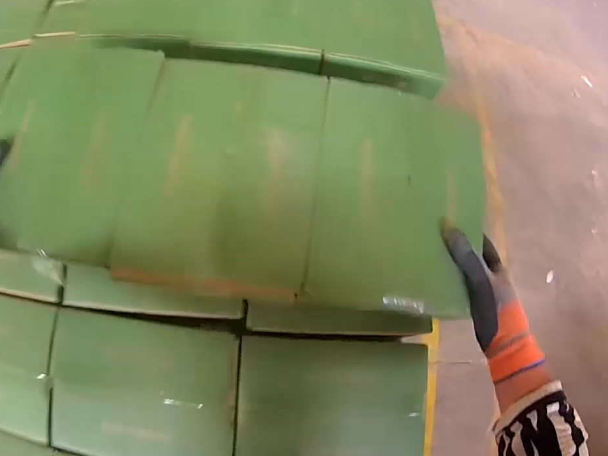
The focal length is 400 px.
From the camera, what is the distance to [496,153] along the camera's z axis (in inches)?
64.61

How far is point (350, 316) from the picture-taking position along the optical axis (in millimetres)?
477

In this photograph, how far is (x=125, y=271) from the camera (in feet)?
1.167

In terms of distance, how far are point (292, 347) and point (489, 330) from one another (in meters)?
0.235

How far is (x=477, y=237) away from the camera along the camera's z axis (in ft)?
1.358

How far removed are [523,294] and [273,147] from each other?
1478 millimetres

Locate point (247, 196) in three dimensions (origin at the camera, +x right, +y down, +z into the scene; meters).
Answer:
(-0.055, -0.030, 0.388)

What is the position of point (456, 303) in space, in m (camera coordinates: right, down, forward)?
(0.159, 0.077, 0.393)

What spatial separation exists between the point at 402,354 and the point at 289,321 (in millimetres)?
153

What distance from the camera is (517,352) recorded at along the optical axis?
0.354 m

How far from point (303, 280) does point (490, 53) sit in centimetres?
214.7

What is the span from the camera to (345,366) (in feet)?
1.528

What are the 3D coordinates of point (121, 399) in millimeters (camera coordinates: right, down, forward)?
(-228, 213, 434)

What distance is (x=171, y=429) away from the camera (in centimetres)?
43.2

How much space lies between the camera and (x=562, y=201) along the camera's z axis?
1.618 m

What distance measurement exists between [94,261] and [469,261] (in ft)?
1.231

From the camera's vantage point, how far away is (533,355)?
34.8cm

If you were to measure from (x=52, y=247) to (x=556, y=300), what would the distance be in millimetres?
1782
